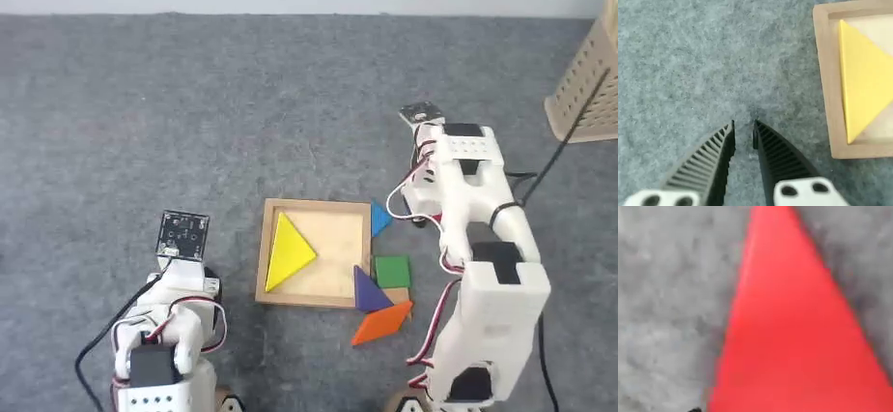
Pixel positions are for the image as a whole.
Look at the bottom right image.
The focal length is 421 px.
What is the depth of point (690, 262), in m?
0.10
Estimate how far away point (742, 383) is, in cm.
10.8
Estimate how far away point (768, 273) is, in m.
0.09
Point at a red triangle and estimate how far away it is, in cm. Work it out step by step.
Position in the image: (807, 348)
Edges: (709, 399), (854, 318)
Apparent size = √((854 − 709)² + (399 − 318)²) = 166 px
True size ≈ 4.2 cm
Depth = focal length × true size / apparent size = 421 × 4.2 / 166 = 10.7 cm
